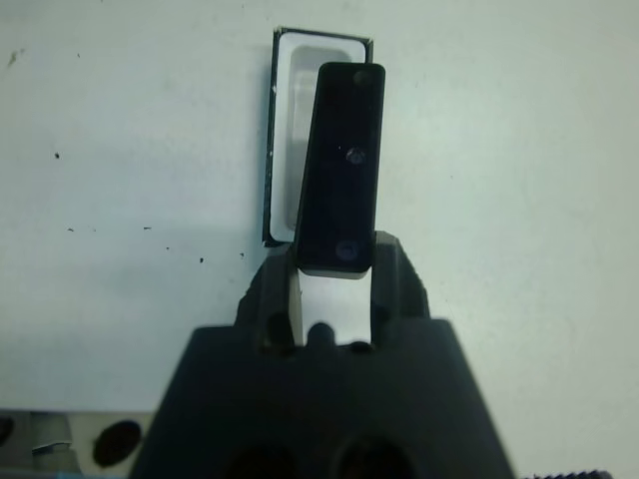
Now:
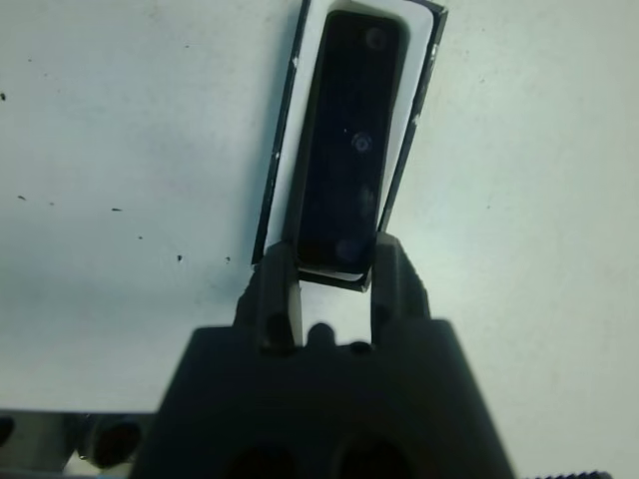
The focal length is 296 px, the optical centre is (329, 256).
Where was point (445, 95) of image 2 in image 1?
[391, 103]
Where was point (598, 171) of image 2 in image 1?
[533, 137]
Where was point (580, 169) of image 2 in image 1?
[517, 138]
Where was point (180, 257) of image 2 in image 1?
[202, 260]
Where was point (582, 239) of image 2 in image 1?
[541, 193]
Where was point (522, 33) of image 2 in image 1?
[437, 51]
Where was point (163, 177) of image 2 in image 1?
[183, 196]
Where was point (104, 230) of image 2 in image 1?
[137, 245]
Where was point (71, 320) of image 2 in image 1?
[109, 332]
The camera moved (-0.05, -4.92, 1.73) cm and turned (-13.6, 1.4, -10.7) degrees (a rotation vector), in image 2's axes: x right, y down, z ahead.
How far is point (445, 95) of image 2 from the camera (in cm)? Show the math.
Match in image 1: (391, 103)
Lens distortion: small
Without the rotation = (391, 103) rotated by (13.6, -1.4, 10.7) degrees = (432, 18)
Shift in y = 18 - 95 = -77 px
Pixels from centre = 18 - 256 = -238 px
Depth = (focal length · move down - pixels from centre · move ahead) / shift = (296 · (-4.92) - (-238) · 1.73) / (-77) = (-1456.32 - (-411.74)) / (-77) = -1044.58 / (-77) = 13.6 cm
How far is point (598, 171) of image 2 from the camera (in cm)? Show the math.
Match in image 1: (533, 137)
Lens distortion: small
Without the rotation = (533, 137) rotated by (13.6, -1.4, 10.7) degrees = (573, 95)
Shift in y = 95 - 171 = -76 px
Pixels from centre = 95 - 256 = -161 px
Depth = (focal length · move down - pixels from centre · move ahead) / shift = (296 · (-4.92) - (-161) · 1.73) / (-76) = (-1456.32 - (-278.53)) / (-76) = -1177.79 / (-76) = 15.5 cm
